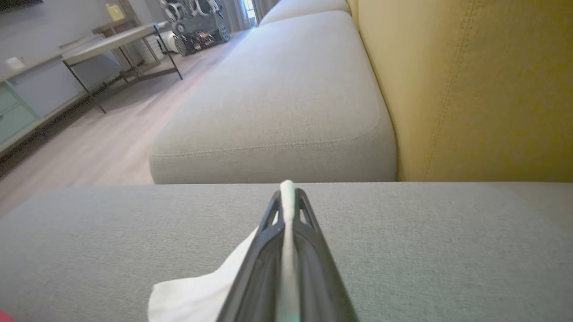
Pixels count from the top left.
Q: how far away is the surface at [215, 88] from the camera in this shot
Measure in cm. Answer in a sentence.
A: Its depth is about 62.8 centimetres.
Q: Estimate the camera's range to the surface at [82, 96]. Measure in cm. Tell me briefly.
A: About 196.5 centimetres from the camera.
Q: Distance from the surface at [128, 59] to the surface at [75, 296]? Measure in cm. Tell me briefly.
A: Looks like 287.7 centimetres.
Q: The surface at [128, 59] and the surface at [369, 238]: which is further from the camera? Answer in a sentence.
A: The surface at [128, 59] is the more distant one.
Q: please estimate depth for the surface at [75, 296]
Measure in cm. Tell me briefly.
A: 22.5 centimetres or so.
